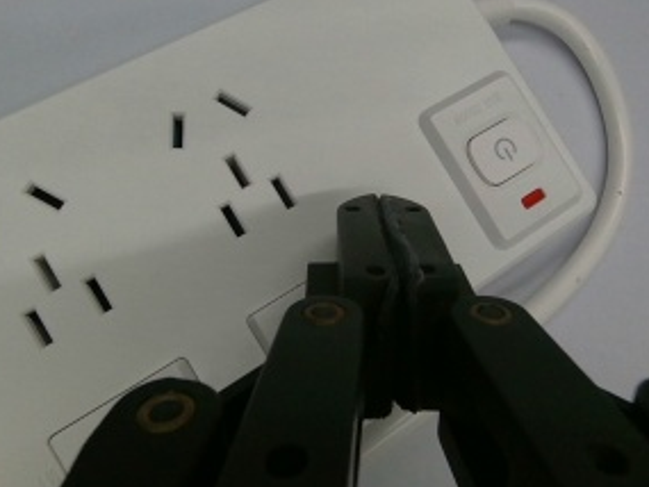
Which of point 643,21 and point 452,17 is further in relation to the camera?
point 643,21

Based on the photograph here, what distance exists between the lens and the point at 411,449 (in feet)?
0.43

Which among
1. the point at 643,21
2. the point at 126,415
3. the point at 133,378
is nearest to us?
the point at 126,415

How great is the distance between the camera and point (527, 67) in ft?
0.50

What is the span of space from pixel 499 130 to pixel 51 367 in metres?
0.11

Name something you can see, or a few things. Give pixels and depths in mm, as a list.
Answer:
- strip (121, 235): 106 mm
- power button (504, 149): 118 mm

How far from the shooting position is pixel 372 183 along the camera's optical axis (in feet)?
0.38

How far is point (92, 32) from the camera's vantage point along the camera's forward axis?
0.14 metres

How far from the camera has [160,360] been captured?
0.338 ft

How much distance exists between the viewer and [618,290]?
0.15m

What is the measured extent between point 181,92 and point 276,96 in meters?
0.02

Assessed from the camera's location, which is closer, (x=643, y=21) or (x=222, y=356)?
(x=222, y=356)

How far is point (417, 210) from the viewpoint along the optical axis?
0.09 meters

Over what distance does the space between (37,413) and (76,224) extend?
0.124ft

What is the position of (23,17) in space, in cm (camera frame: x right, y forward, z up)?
(-8.1, 13.4, 6.1)

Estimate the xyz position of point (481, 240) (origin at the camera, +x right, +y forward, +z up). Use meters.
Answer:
(0.038, 0.117, 0.001)

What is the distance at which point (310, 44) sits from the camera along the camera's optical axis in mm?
118
